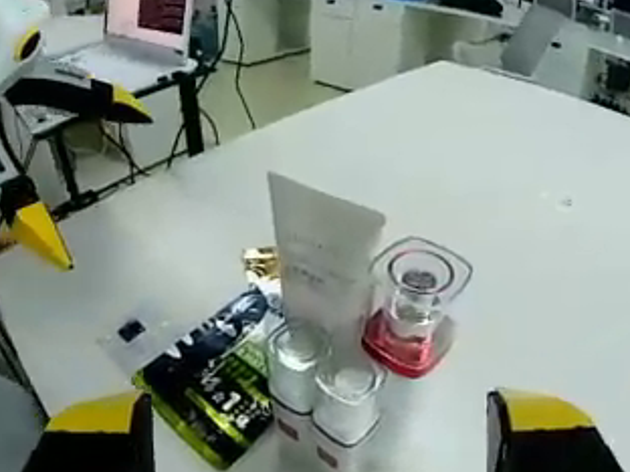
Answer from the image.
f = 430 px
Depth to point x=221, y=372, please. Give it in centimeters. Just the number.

31.6

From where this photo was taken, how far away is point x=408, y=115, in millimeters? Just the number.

748

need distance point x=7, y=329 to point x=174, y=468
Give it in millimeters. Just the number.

237

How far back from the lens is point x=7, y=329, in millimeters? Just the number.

339

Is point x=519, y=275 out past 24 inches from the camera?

No.

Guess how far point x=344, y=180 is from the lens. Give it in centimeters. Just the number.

55.9

